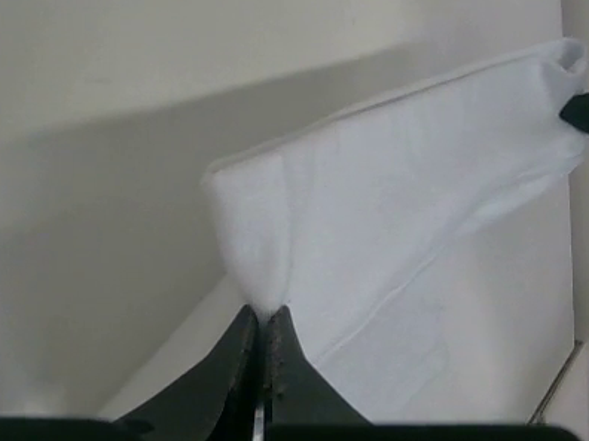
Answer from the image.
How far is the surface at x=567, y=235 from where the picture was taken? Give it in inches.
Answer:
30.4
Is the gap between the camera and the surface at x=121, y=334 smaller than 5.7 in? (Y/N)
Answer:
N
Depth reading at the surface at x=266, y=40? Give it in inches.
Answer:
12.7
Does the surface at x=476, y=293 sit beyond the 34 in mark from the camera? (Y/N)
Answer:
N
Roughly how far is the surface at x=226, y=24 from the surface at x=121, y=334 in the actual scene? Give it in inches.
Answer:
6.4
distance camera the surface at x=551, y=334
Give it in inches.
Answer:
29.2
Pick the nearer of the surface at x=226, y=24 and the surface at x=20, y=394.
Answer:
surface at x=20, y=394
